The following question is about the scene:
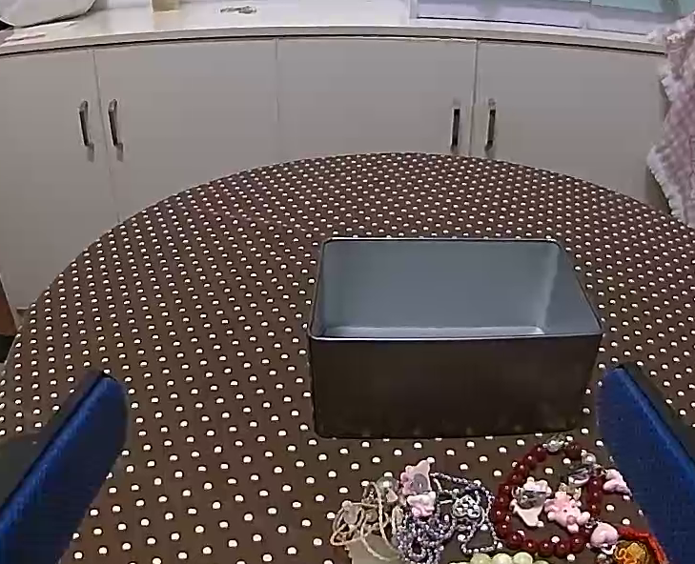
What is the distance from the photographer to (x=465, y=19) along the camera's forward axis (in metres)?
1.077

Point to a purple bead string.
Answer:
[436,524]

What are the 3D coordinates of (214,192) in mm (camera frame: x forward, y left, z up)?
(549, 127, 84)

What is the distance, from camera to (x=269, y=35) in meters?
1.016

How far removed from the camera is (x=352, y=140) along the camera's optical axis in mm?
1120

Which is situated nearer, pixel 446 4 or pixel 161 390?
pixel 161 390

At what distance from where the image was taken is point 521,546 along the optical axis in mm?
239

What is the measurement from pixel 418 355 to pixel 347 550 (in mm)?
95

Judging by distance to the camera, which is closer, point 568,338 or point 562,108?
point 568,338

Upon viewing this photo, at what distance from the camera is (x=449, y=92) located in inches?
41.90

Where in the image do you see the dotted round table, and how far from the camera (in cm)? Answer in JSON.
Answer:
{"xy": [216, 344], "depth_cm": 36.6}

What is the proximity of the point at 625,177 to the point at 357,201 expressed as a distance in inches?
33.59

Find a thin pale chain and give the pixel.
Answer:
(373, 557)

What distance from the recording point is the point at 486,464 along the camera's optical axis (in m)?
0.284

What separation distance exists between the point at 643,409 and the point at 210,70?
3.593 feet

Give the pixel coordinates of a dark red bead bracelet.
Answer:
(526, 500)

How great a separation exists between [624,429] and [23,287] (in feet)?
5.080

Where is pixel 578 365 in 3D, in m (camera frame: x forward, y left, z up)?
(0.272, -0.112, -0.043)

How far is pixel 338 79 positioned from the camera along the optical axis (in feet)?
3.466

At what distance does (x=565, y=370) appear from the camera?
0.899 feet

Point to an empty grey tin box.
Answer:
[449, 333]

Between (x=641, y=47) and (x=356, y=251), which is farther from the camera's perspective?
(x=641, y=47)
